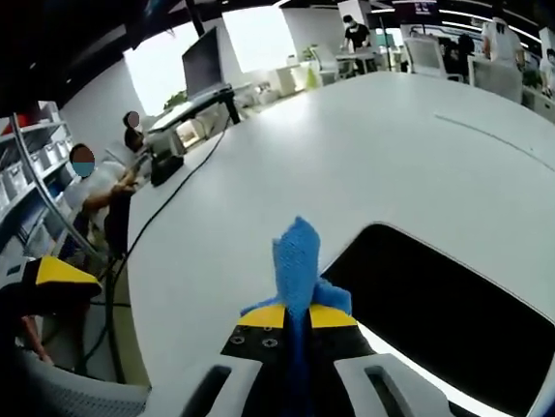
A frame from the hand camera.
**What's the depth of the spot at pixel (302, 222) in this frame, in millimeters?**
About 126 millimeters

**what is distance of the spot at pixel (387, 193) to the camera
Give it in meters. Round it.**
About 0.19 meters

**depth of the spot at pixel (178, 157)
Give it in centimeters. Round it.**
About 45 centimeters

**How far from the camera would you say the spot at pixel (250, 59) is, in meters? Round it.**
About 3.76 meters

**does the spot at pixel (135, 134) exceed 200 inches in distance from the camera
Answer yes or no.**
No

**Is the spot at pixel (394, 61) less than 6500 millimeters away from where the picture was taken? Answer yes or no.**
Yes

